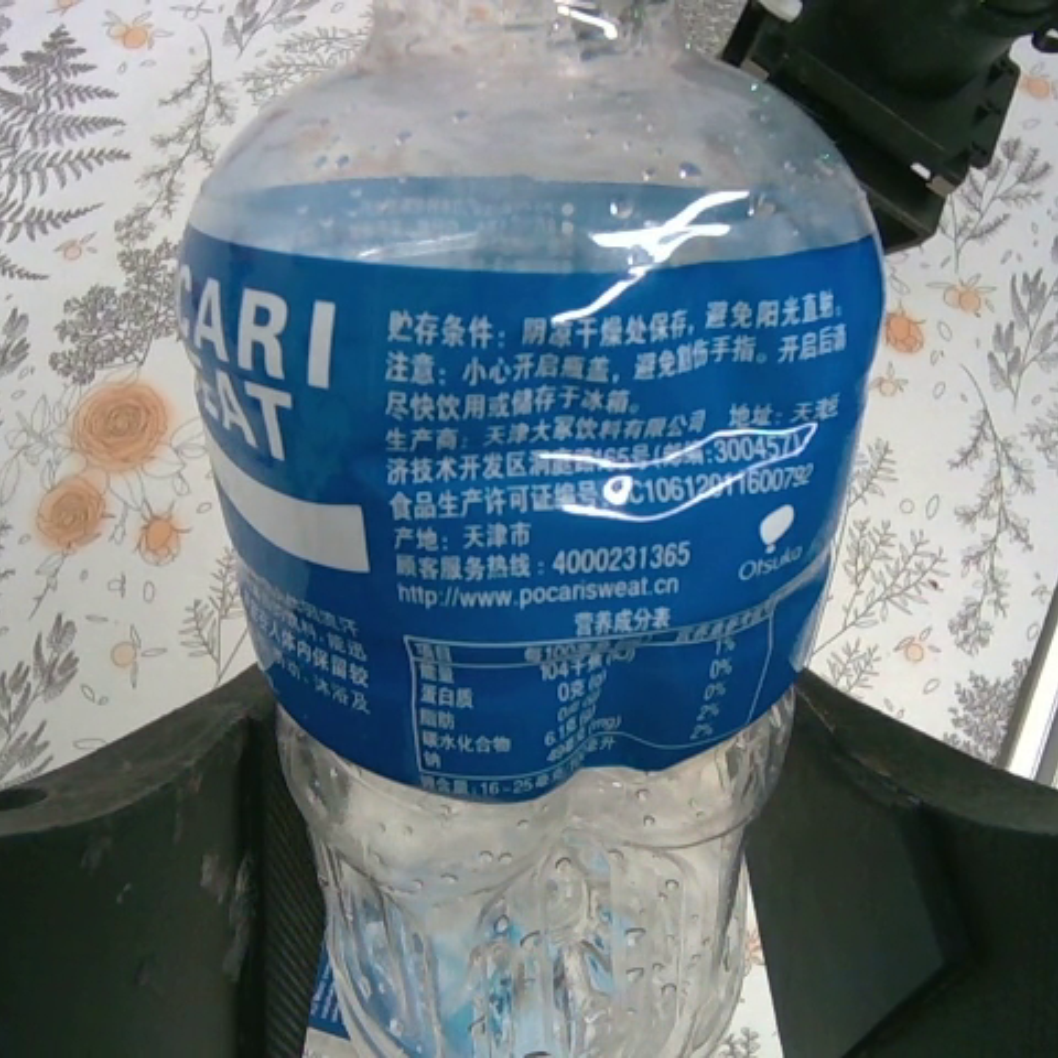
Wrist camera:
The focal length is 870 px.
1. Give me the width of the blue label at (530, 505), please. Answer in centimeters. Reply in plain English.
It measures about 5.4 cm.
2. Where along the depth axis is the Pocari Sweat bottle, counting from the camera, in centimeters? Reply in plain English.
It's about 5.9 cm away.
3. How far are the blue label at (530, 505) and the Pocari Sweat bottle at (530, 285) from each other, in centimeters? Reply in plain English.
Estimated: 1.6 cm.
